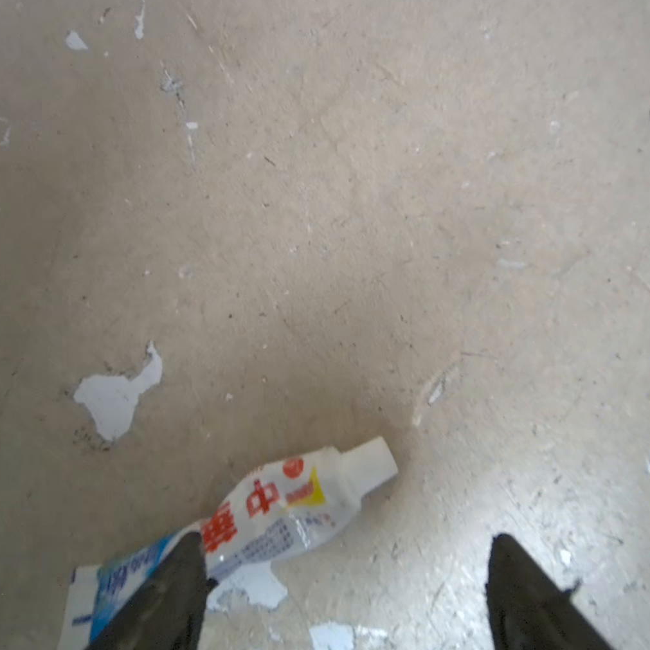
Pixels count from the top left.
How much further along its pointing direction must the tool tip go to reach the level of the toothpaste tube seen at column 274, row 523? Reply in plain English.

For the fingertips to be even with the toothpaste tube seen at column 274, row 523, the arm must advance 23 millimeters.

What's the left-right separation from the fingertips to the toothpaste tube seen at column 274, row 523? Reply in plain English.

The left-right offset of the toothpaste tube seen at column 274, row 523 with respect to the end effector is 21 millimeters to the left.

